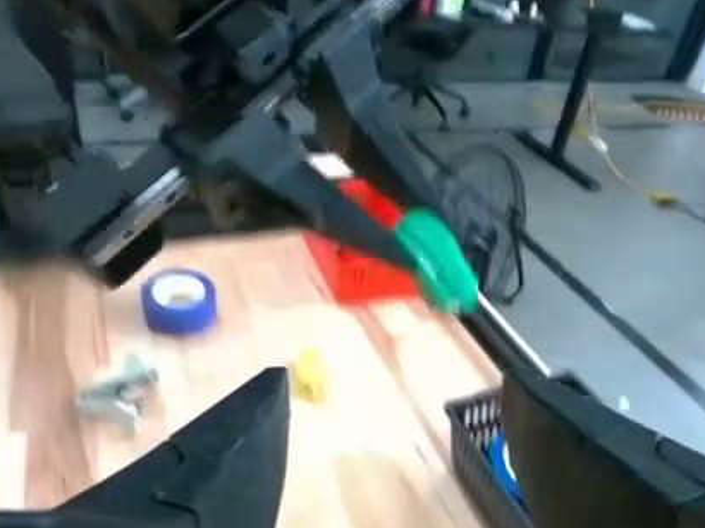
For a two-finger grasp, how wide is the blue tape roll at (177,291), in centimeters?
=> 6.0cm.
